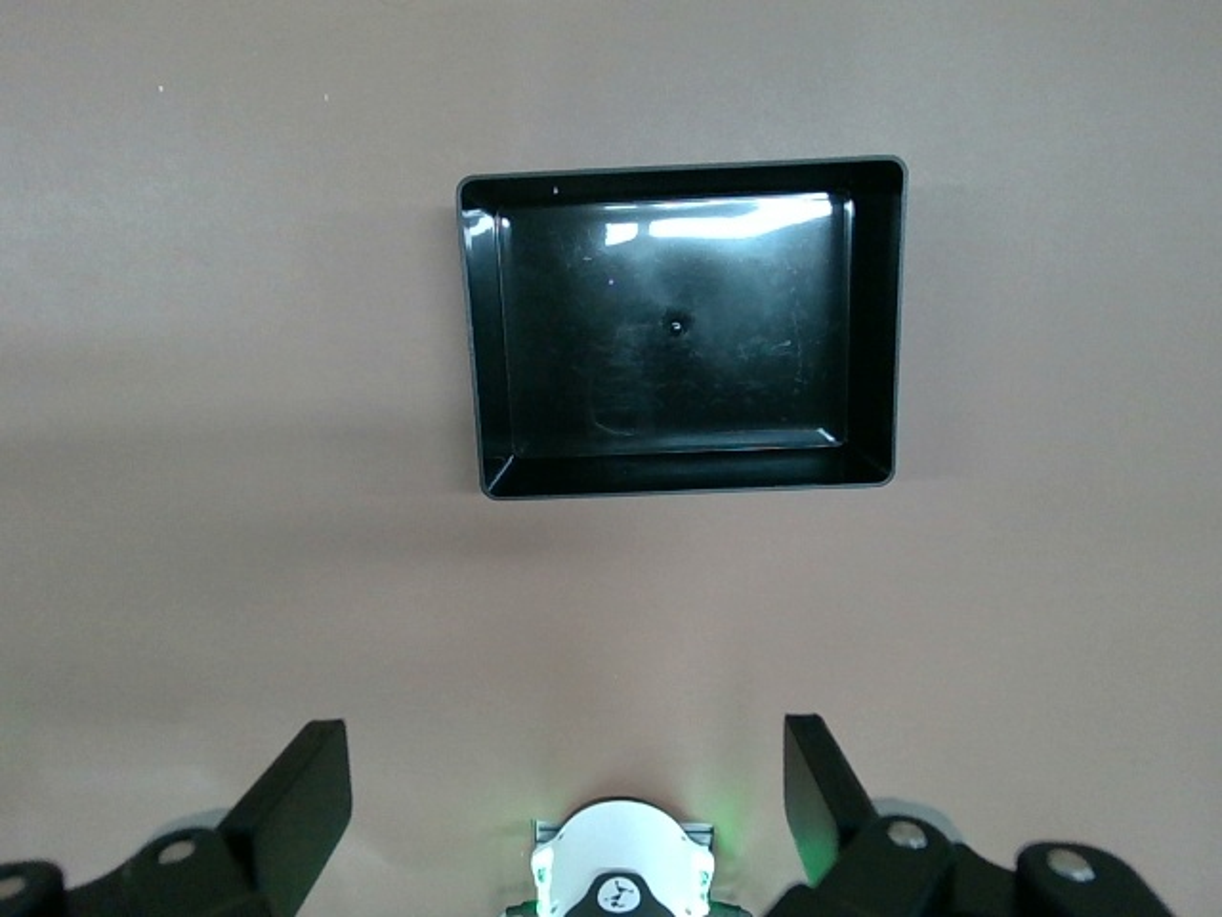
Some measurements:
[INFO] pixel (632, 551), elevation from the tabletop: 0.000 meters
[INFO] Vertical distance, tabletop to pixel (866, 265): 0.021 meters
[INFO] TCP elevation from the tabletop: 0.506 meters
